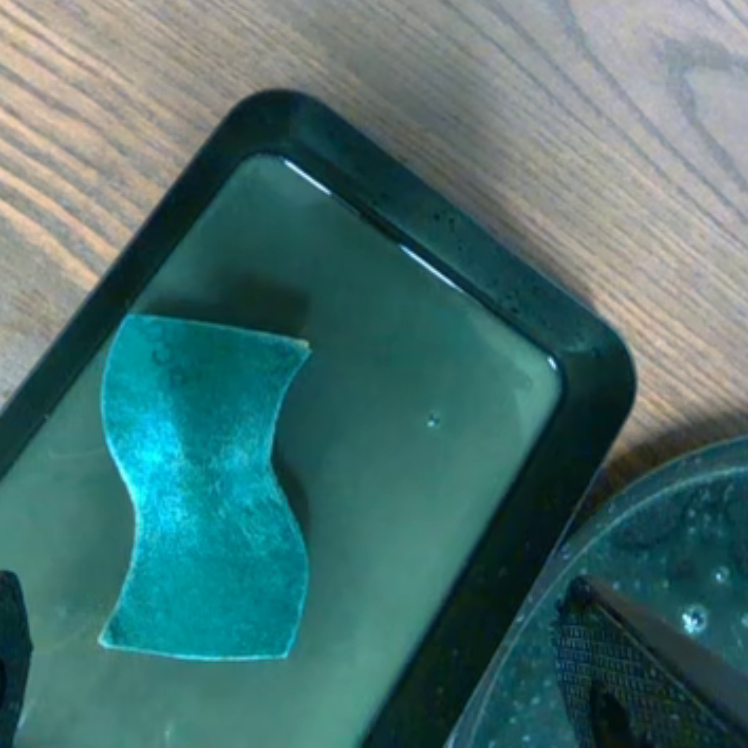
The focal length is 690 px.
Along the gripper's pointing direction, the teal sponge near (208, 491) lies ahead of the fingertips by 12.2 cm.
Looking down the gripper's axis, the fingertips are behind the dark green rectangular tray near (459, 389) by 18.6 cm.
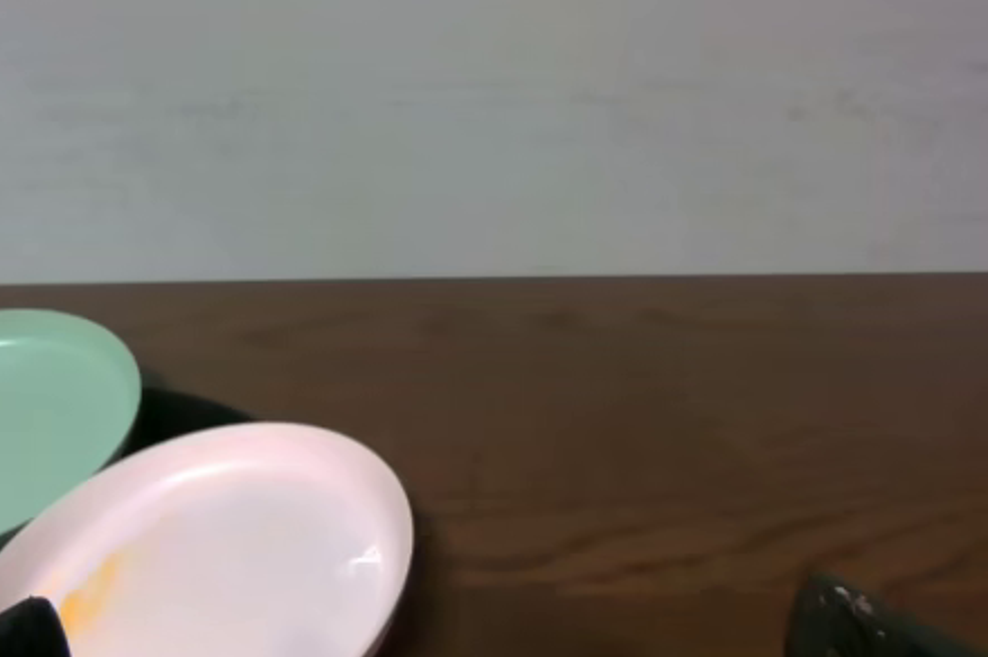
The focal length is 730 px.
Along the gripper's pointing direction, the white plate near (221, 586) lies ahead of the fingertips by 16.9 cm.
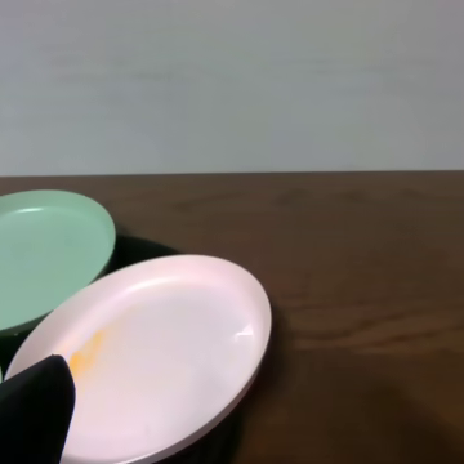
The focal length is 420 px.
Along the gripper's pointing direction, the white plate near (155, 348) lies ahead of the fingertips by 17.0 cm.
